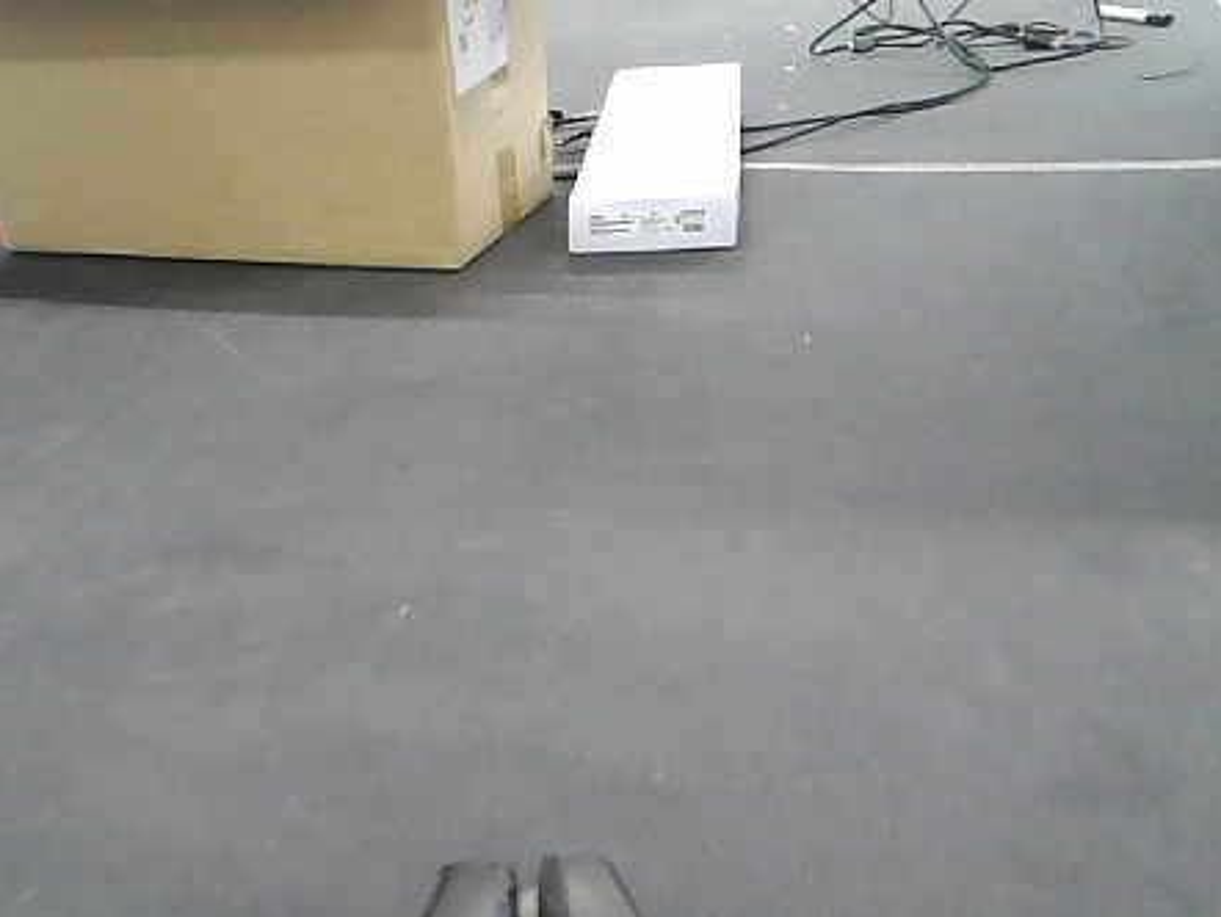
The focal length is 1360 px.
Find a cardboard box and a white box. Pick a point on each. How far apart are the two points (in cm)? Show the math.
Cardboard box: pixel (236, 125), depth ≈ 113.3 cm
White box: pixel (661, 161), depth ≈ 121.2 cm
Offset across the image ≈ 36.0 cm
Depth offset = 121.2 - 113.3 = 7.9 cm
Distance = √(offset across the image² + depth offset²) = √(36.0² + 7.9²) = 36.9 cm
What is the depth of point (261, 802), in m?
0.541
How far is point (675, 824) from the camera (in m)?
0.510
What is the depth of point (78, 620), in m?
0.677
